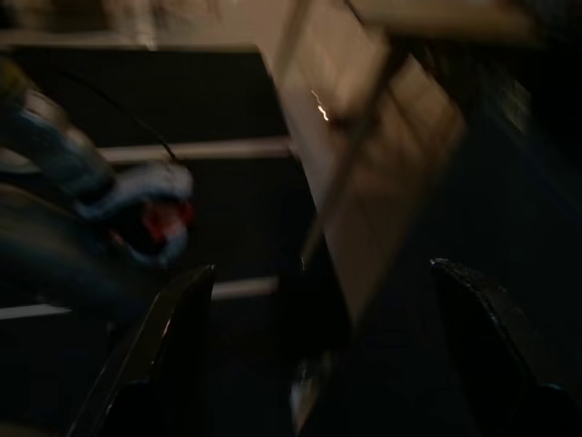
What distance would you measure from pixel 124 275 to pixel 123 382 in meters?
0.42

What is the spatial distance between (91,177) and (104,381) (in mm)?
389

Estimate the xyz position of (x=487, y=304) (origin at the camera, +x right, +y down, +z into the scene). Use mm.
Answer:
(43, 20, 80)

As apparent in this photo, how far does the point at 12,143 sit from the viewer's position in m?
0.35

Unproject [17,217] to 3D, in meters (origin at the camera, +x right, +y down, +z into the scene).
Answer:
(-0.265, 0.003, 0.355)

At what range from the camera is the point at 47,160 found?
0.37m

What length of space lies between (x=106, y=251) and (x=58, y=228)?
61 millimetres

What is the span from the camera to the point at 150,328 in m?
0.08

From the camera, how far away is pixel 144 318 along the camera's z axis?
0.258ft

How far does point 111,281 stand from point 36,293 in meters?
0.07

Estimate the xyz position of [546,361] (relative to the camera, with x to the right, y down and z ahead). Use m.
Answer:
(0.046, 0.027, 0.067)

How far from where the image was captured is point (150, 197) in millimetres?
445

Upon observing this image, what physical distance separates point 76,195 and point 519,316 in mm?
440

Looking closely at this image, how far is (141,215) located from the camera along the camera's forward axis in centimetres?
44.9

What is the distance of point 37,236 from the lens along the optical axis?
366 mm

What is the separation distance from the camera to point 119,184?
42.9 centimetres

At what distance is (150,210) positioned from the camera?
0.45 metres
